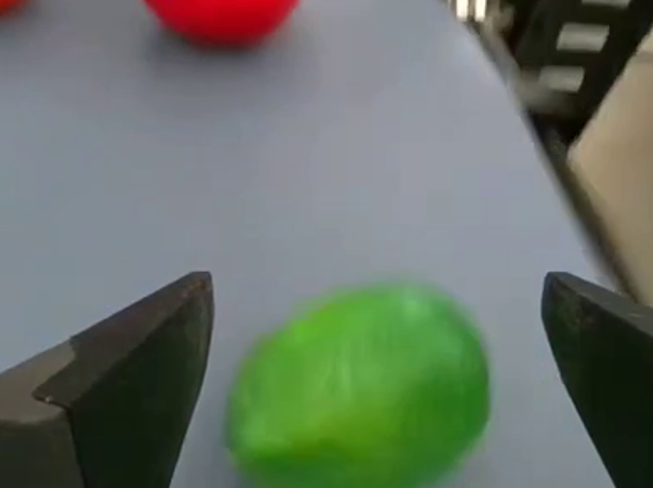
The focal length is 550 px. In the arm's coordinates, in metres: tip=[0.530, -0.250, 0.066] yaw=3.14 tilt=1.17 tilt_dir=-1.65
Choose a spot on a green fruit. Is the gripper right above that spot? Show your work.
Green fruit: pixel (358, 415)
Spot straight below the gripper: (353, 356)
Offset right in the picture ~ 0.001 m
Offset up in the picture ~ -0.013 m
Picture right, in the arm's axes = (cos(yaw), sin(yaw)) = (cos(3.14), sin(3.14)) = (-1.000, 0.002)
Picture up, in the arm's axes = (-sin(yaw), cos(yaw)) = (-0.002, -1.000)
Move = offset right * picture right + offset up * picture up = 0.001 * (-1.000, 0.002) + (-0.013) * (-0.002, -1.000) = (-0.001, 0.013) m
Target = tip + move = (0.530, -0.250) + (-0.001, 0.013) = (0.529, -0.237) m
Distance to move = sqrt((-0.001)**2 + 0.013**2) = 0.013 m
Lined up (within 0.02 m)? 0.013 < 0.02, so yes
